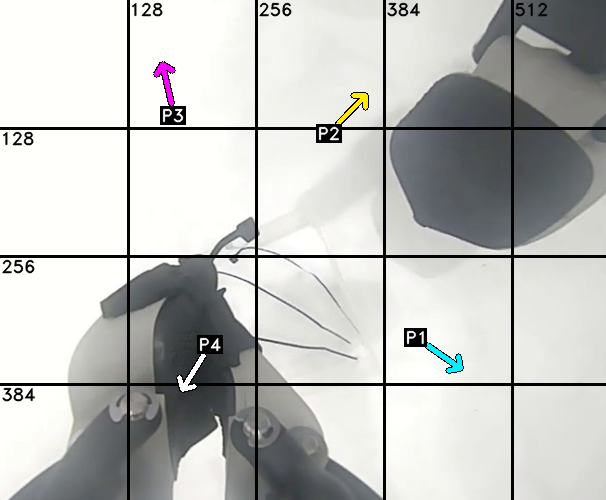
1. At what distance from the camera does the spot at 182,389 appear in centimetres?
About 10.1 cm
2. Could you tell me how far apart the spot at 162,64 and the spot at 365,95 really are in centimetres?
About 12.9 cm
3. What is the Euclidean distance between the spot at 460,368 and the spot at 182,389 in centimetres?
About 20.3 cm
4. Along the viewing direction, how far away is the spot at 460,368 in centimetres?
About 26.6 cm
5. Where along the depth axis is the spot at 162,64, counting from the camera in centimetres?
About 28.9 cm
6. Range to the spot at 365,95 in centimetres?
About 27.8 cm
